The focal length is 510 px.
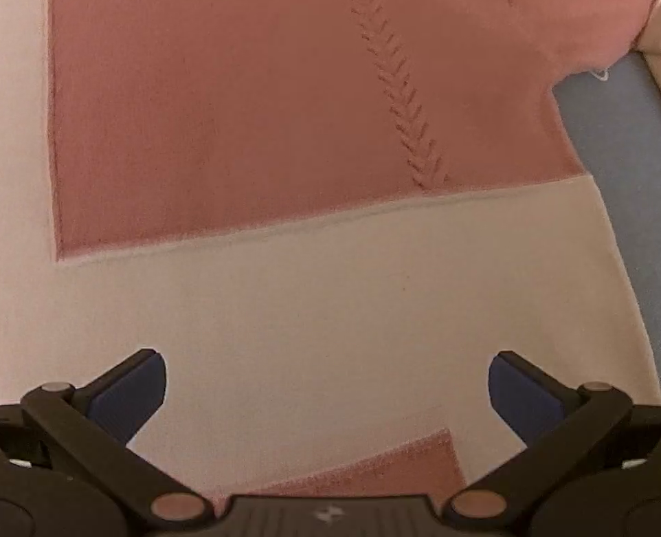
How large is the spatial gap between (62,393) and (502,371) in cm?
10.2

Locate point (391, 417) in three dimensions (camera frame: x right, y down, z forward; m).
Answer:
(0.025, 0.060, 0.199)

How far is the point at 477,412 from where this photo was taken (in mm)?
211

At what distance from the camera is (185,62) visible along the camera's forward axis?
0.728ft

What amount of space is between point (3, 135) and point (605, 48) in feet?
1.309

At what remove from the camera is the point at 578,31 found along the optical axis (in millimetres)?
314

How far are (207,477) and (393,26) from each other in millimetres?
251

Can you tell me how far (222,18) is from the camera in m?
0.238

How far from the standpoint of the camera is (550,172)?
0.884 ft

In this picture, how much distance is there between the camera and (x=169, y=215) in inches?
7.74

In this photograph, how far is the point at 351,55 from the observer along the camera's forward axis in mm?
254

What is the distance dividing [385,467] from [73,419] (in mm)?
140

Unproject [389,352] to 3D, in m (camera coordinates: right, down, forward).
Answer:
(0.024, 0.035, 0.208)

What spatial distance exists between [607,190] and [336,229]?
0.192 m

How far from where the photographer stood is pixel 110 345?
17.4 cm

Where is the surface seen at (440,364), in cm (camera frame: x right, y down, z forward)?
(4.7, 4.1, 21.3)

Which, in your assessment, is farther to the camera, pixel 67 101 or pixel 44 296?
pixel 67 101

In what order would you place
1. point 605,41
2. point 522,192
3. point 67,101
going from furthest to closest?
1. point 605,41
2. point 522,192
3. point 67,101

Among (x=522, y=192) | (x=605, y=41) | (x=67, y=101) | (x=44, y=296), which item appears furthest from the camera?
(x=605, y=41)

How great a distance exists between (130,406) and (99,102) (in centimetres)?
15.0

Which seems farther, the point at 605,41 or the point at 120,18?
the point at 605,41

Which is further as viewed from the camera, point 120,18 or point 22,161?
point 120,18

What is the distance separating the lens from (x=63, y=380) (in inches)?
6.47
